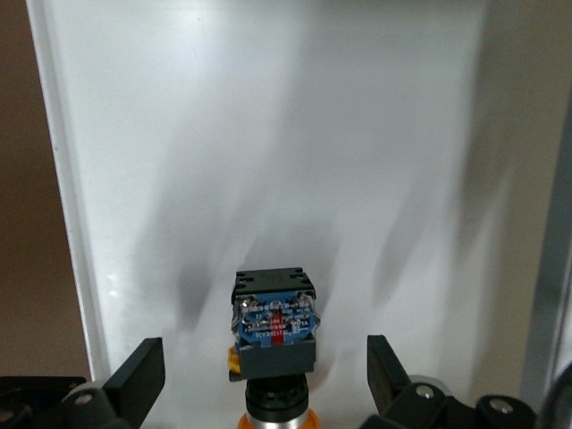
Along the camera's viewing axis, the point at [123, 387] is 11.4 cm out.
The point at [143, 349] and the point at [124, 402] sit about 2.3 cm from each other.
A straight line from the point at [514, 400] to the point at [387, 365] would be 3.8 cm long.
In this photo, of the point at [396, 391] and the point at [143, 349], the one closer to the camera is the point at [396, 391].
